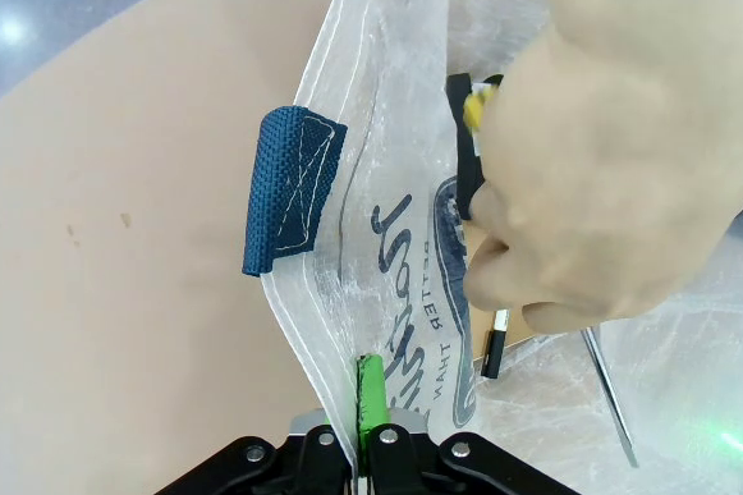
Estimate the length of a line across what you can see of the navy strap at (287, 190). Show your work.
True size ≈ 3.9 cm
Edges: (267, 272), (308, 111)
Size in the image = √((308 − 267)² + (272 − 111)²) = 166 px
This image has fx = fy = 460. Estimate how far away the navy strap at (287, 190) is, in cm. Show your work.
Distance = focal length × true size / size in the image = 460 × 3.9 / 166 = 10.8 cm
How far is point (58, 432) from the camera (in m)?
0.36
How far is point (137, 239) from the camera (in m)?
0.35
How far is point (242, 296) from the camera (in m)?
0.36
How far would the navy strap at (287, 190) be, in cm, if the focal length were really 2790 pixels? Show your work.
Distance = focal length × true size / size in the image = 2790 × 3.9 / 166 = 65.5 cm
